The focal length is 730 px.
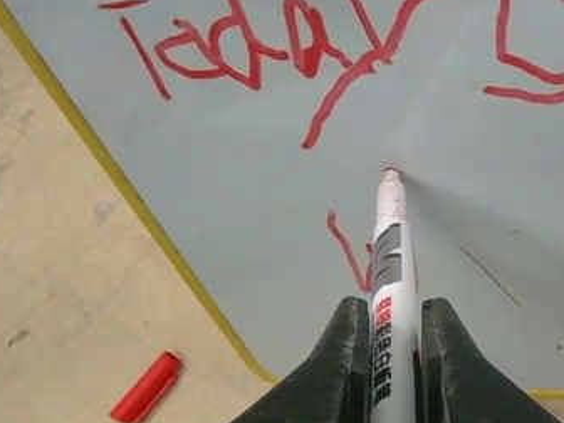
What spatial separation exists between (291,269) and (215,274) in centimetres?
3.3

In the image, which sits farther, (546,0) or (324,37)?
(324,37)

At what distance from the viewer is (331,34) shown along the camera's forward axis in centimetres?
19.0

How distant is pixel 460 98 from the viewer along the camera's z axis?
0.19m

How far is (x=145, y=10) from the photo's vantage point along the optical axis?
8.13 inches

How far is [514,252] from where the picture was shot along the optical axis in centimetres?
22.1

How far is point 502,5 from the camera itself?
0.549 ft

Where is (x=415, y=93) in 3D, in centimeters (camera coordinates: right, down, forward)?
(3.6, -3.2, 19.4)

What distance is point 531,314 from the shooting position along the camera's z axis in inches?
9.34

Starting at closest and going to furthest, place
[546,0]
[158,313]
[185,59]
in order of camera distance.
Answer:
[546,0], [185,59], [158,313]

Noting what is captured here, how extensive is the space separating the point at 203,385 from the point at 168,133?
0.18 metres

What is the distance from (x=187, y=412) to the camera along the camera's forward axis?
37.3 centimetres

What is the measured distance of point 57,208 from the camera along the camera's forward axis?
487mm

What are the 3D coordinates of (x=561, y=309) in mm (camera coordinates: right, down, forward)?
(93, 32, 230)

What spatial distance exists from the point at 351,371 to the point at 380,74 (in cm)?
10.5

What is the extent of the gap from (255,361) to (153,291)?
116mm

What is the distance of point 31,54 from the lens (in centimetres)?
23.3

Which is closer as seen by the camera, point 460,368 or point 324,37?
point 460,368

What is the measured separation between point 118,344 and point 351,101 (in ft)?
0.84

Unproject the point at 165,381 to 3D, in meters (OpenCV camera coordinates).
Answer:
(-0.057, 0.087, 0.382)

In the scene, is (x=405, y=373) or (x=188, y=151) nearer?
(x=405, y=373)

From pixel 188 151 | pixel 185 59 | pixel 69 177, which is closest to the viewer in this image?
pixel 185 59

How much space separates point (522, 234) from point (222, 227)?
105 mm
